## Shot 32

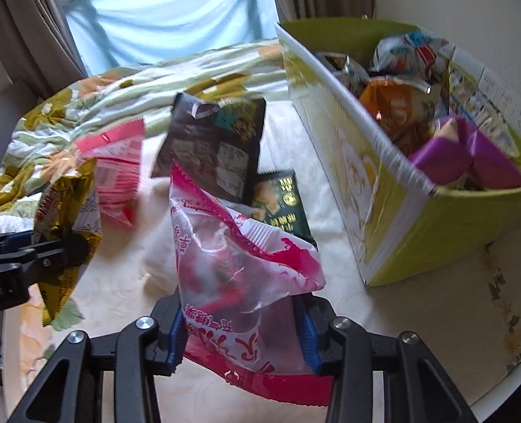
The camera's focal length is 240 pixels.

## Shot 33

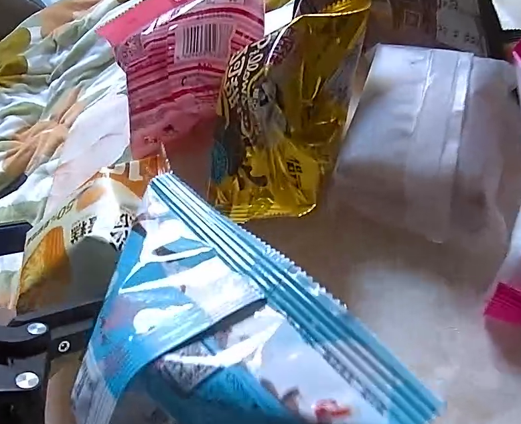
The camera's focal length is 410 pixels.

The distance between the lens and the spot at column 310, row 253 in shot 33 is 19.3 centimetres.
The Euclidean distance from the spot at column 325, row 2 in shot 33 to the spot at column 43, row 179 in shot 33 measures 71.1 centimetres.
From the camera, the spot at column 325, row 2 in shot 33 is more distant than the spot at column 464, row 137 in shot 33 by 5.2 centimetres.
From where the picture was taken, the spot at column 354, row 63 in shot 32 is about 23.0 centimetres away.
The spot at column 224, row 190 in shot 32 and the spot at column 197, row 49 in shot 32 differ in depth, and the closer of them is the spot at column 224, row 190 in shot 32.
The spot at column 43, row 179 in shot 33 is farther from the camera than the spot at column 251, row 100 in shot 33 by 56.2 centimetres.
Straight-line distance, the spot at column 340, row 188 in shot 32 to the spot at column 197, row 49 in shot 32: 146.8 centimetres.
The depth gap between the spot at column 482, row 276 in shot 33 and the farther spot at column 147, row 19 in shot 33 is 7.8 centimetres.
